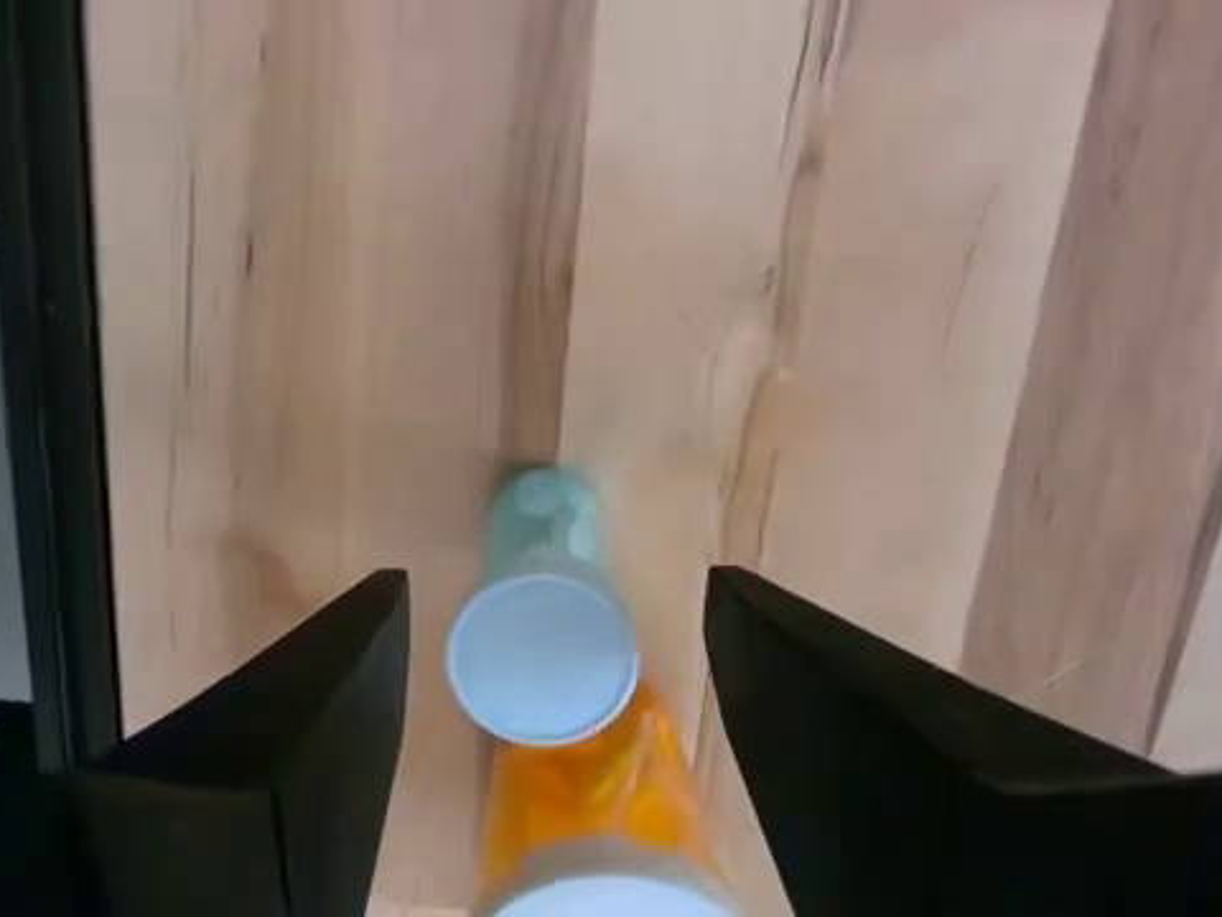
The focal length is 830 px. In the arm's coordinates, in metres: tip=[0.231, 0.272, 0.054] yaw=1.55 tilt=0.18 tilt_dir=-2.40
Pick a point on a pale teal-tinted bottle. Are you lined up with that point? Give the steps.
Pale teal-tinted bottle: at (543, 518)
Going straight down, the gripper lands at: (580, 485)
Offset right in the image: about -0.006 m
Offset up in the image: about -0.005 m
Image right, in the arm's axes = (cos(yaw), sin(yaw)) = (cos(1.55), sin(1.55)) = (0.021, 1.000)
Image up, in the arm's axes = (-sin(yaw), cos(yaw)) = (-1.000, 0.021)
Move = offset right * image right + offset up * image up = -0.006 * (0.021, 1.000) + (-0.005) * (-1.000, 0.021) = (0.005, -0.006) m
Goal = tip + move = (0.231, 0.272) + (0.005, -0.006) = (0.236, 0.266) m
Distance to move = sqrt(0.005^2 + (-0.006)^2) = 0.008 m
Lined up (within 0.02 m)? 0.008 < 0.02, so yes
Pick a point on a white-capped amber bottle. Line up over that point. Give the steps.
White-capped amber bottle: at (551, 701)
Going straight down, the gripper lands at: (580, 485)
Offset right in the image: about -0.003 m
Offset up in the image: about -0.023 m
Image right, in the arm's axes = (cos(yaw), sin(yaw)) = (cos(1.55), sin(1.55)) = (0.021, 1.000)
Image up, in the arm's axes = (-sin(yaw), cos(yaw)) = (-1.000, 0.021)
Move = offset right * image right + offset up * image up = -0.003 * (0.021, 1.000) + (-0.023) * (-1.000, 0.021) = (0.023, -0.003) m
Goal = tip + move = (0.231, 0.272) + (0.023, -0.003) = (0.254, 0.269) m
Distance to move = sqrt(0.023^2 + (-0.003)^2) = 0.023 m
Already lined up (within 0.02 m)? 0.023 >= 0.02, so no
